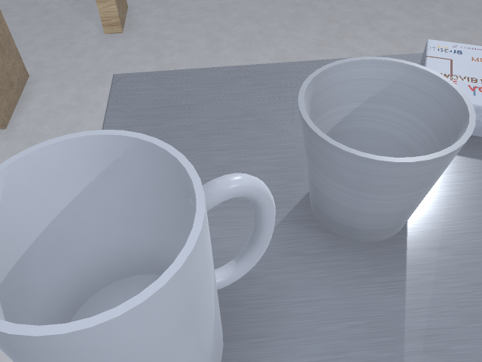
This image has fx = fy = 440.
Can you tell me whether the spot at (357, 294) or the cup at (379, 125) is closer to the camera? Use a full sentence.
Comparing the spot at (357, 294) and the cup at (379, 125), the smaller distance from the camera belongs to the spot at (357, 294).
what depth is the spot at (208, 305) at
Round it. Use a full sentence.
The distance between the lens and the spot at (208, 305) is 17cm.
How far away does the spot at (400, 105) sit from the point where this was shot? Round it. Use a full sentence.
From the viewpoint of this photo, the spot at (400, 105) is 27cm away.
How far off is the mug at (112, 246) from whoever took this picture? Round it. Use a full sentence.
Measured from the camera, the mug at (112, 246) is 23cm away.
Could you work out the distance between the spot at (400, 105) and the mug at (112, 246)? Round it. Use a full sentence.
The straight-line distance between the spot at (400, 105) and the mug at (112, 246) is 19cm.
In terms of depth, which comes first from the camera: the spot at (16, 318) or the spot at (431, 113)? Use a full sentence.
Comparing the spot at (16, 318) and the spot at (431, 113), the smaller distance from the camera belongs to the spot at (16, 318).
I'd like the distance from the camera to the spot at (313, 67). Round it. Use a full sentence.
The distance between the lens and the spot at (313, 67) is 40cm.
